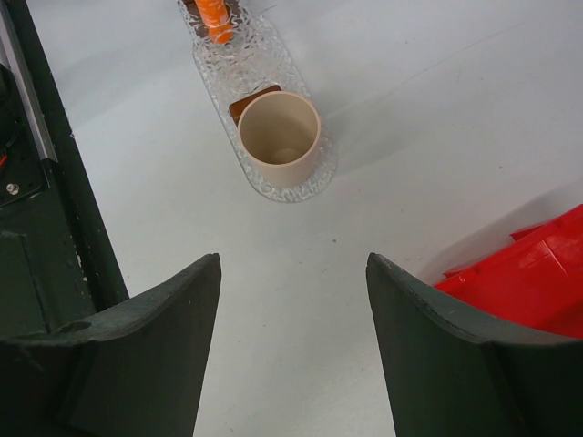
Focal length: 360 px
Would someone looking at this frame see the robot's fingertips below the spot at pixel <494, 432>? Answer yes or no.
No.
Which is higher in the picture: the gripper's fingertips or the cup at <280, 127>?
The cup at <280, 127> is higher in the picture.
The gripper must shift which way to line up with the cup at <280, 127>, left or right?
That's left.
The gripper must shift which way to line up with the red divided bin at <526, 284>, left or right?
That's right.
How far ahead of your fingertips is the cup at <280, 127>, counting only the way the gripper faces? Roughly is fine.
Approximately 24 centimetres.
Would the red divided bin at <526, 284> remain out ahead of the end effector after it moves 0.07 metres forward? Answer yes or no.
Yes.
